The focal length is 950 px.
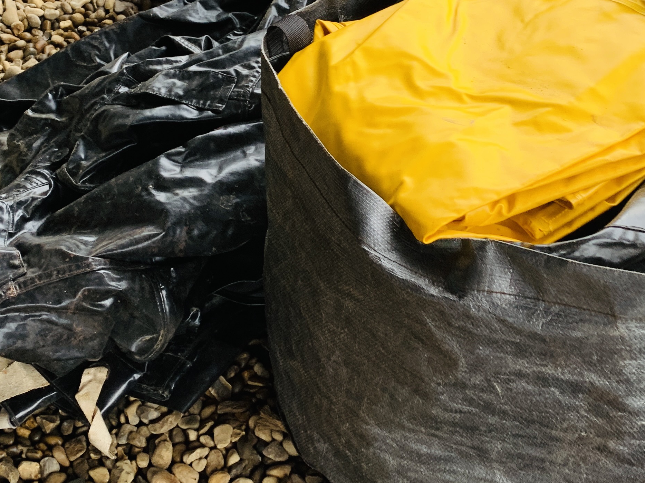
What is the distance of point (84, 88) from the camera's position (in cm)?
211

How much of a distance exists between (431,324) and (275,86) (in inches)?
16.4

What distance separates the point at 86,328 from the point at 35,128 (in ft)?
2.00

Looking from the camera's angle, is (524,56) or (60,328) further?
(60,328)

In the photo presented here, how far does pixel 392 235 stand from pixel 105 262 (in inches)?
25.6

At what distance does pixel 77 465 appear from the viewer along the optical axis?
5.98 ft

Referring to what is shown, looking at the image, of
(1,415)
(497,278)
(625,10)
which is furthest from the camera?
(1,415)

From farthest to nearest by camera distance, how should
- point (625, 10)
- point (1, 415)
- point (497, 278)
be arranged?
point (1, 415) → point (625, 10) → point (497, 278)

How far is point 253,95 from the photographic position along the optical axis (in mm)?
1951

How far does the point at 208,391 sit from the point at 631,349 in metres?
0.91

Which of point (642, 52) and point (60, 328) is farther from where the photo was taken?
point (60, 328)

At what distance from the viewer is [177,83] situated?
1.98m

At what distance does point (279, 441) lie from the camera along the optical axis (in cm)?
185

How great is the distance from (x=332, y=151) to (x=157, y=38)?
45.1 inches

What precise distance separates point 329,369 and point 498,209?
18.0 inches

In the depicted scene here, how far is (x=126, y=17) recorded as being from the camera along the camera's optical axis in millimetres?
2733

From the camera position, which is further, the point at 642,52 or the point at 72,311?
the point at 72,311

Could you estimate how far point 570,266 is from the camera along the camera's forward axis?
3.86 ft

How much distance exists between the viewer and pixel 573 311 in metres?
1.23

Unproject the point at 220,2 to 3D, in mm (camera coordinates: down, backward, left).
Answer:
(-591, -2312, 253)

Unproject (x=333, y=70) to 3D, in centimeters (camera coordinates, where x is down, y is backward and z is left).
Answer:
(-26, -142, -2)

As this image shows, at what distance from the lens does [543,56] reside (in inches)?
56.3

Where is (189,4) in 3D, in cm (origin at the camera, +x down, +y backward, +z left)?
(-59, -231, 33)
